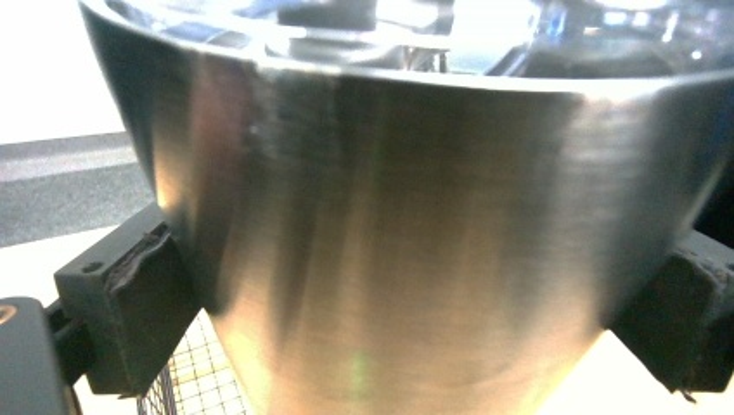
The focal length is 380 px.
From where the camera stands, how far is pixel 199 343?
1.018 feet

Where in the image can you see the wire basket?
(186, 381)

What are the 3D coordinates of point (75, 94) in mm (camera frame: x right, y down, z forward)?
(-1002, -391, 1279)

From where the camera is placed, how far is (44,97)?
4.082 feet

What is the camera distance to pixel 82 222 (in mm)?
1140

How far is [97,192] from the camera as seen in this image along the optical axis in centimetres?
124.8

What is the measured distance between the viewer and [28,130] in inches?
50.99

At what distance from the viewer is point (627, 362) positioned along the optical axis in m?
0.335

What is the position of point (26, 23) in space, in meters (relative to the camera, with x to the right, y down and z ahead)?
(-0.981, -0.533, 1.080)

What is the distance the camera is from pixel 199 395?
11.02 inches

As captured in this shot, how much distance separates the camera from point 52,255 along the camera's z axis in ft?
1.191
